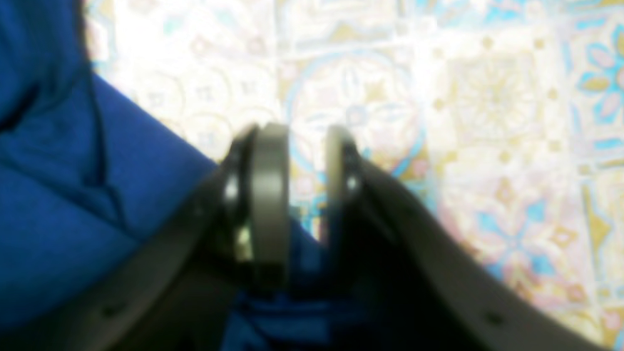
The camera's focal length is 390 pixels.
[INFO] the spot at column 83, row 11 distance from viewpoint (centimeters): 23.0
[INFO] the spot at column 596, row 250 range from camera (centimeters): 24.0
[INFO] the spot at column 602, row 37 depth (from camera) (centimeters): 25.2
